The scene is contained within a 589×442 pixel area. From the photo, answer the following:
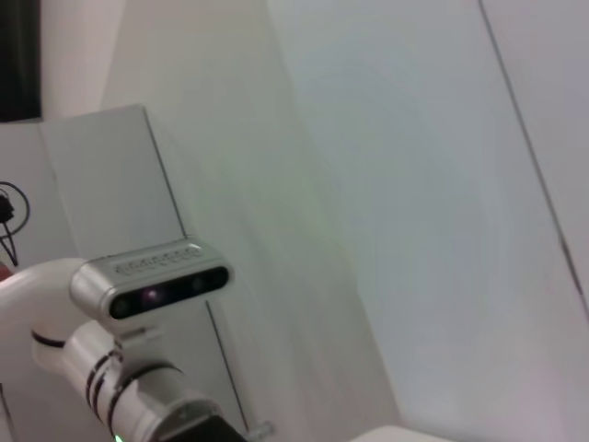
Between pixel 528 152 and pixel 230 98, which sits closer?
pixel 528 152

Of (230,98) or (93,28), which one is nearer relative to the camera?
(230,98)

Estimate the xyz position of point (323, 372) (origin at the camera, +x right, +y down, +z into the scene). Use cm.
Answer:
(4.7, 31.5, 117.5)

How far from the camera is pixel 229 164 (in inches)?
50.67

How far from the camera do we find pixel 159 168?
5.789 ft

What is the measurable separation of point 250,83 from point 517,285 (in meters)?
0.674

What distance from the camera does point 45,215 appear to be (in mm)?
1683

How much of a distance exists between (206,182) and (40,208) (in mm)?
585

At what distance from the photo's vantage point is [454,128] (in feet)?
2.091

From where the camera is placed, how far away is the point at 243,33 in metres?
1.059

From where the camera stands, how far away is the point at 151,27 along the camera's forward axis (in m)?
1.518

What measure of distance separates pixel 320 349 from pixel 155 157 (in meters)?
0.918

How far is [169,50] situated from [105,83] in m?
0.776

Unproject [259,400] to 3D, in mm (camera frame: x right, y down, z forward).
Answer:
(-117, 494, 1560)

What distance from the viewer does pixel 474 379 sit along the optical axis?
2.282 ft

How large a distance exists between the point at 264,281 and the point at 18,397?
3.055 ft

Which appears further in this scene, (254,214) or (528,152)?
(254,214)

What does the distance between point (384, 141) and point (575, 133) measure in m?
0.262

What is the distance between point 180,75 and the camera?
1408mm

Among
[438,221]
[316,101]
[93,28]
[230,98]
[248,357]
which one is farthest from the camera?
[93,28]

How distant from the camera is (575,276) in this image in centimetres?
55.9

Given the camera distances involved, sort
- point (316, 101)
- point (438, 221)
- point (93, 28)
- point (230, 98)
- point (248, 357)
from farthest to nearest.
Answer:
point (93, 28) > point (248, 357) > point (230, 98) > point (316, 101) > point (438, 221)

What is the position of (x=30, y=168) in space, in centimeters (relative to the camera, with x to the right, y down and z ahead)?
(-80.3, -16.3, 167.3)
